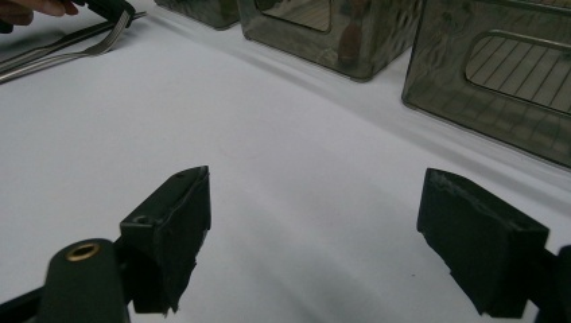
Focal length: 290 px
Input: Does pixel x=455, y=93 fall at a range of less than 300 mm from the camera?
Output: Yes
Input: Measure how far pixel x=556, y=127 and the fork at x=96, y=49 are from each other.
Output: 396 mm
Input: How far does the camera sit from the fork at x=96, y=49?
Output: 314 mm
